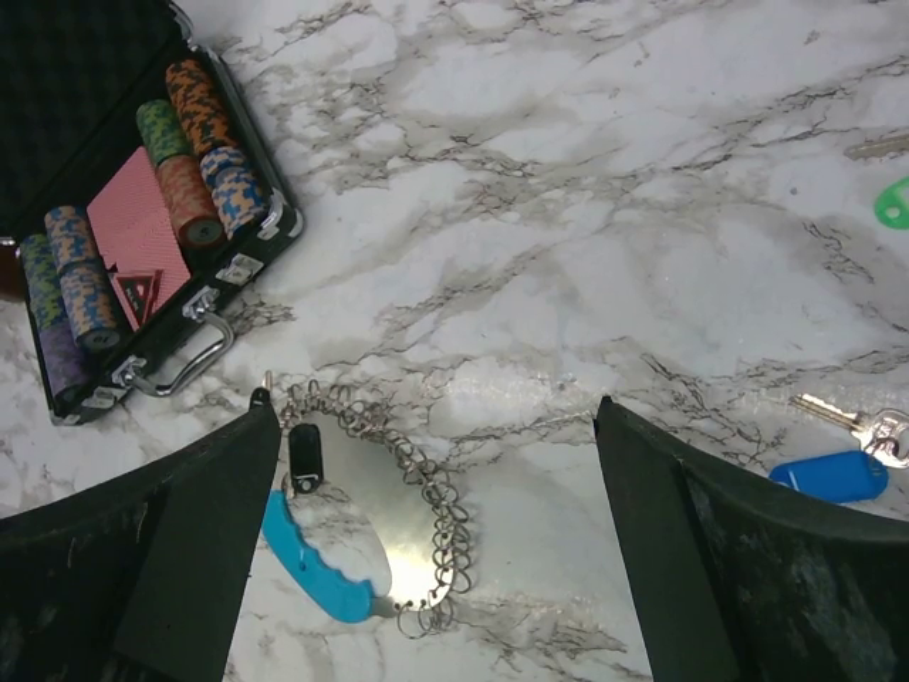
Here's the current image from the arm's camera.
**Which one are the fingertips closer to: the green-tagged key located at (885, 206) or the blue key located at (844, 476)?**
blue key

